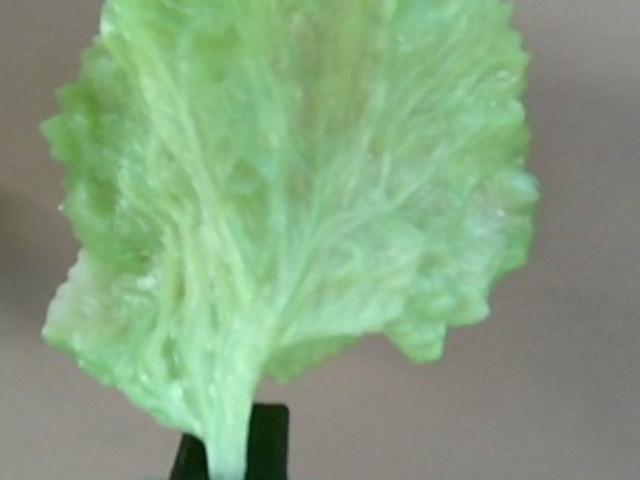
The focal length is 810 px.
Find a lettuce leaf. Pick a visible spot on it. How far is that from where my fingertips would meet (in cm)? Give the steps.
Where the fingertips would meet: pixel (243, 454), depth ≈ 16.4 cm
Lettuce leaf: pixel (291, 158), depth ≈ 15.0 cm
Forward = object depth - fingertip depth = 15.0 - 16.4 = -1.4 cm
Right of the fingertips ≈ 1.0 cm
Down from the fingertips ≈ -6.0 cm
Distance = sqrt(forward^2 + right^2 + down^2) = sqrt((-1.4)^2 + 1.0^2 + (-6.0)^2) = 6.2 cm
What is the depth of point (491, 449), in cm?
34.2
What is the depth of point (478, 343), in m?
0.327
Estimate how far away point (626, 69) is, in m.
0.291
